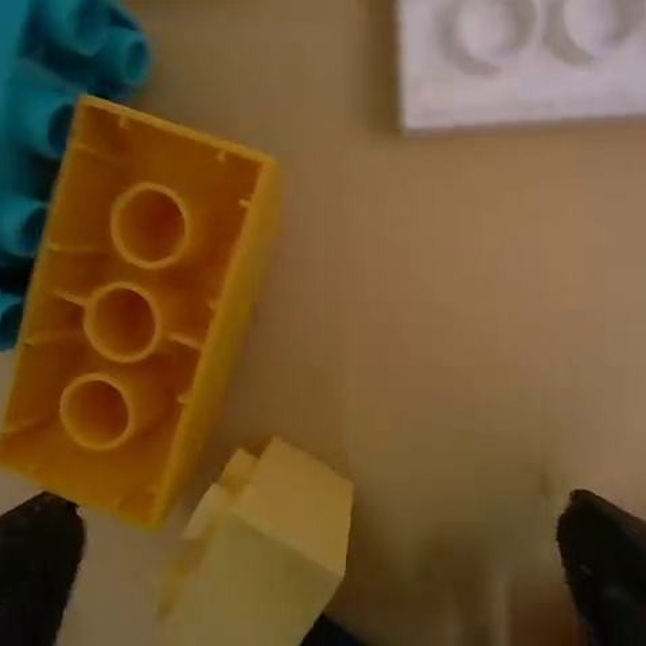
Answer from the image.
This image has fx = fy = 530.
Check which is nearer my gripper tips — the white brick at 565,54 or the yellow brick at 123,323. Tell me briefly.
Should be the yellow brick.

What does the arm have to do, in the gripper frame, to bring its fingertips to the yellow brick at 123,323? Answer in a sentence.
Shift 32 mm to the left, 35 mm up and 9 mm forward.

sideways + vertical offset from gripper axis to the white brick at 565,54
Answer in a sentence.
The alignment correction needed for the white brick at 565,54 in the gripper's own frame is 40 mm to the right and 75 mm up.

